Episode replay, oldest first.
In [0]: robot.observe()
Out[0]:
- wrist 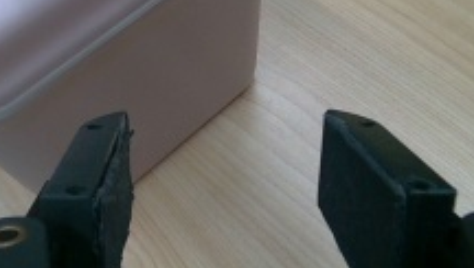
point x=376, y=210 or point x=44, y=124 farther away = point x=44, y=124
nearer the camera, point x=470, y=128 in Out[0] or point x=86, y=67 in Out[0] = point x=86, y=67 in Out[0]
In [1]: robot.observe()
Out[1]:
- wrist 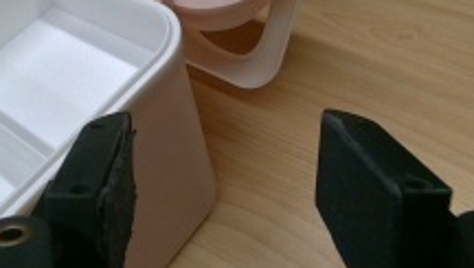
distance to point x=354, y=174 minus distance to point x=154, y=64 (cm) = -9.1
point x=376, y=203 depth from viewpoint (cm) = 7.8
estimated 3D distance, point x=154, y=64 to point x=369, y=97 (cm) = 18.6
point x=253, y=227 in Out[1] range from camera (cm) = 27.7
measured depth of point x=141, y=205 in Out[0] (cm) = 26.9
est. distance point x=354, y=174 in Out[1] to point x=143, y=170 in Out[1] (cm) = 13.0
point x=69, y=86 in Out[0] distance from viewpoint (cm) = 16.4
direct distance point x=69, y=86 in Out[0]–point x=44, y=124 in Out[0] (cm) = 1.8
